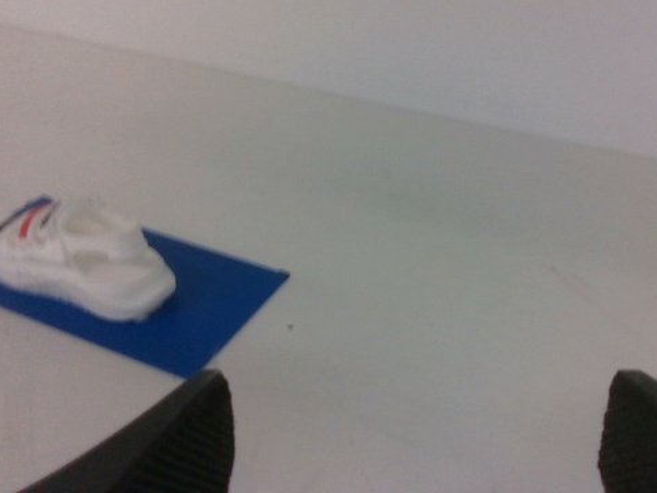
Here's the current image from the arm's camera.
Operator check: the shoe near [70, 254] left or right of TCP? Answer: left
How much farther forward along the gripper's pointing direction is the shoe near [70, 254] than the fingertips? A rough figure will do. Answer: 22 cm
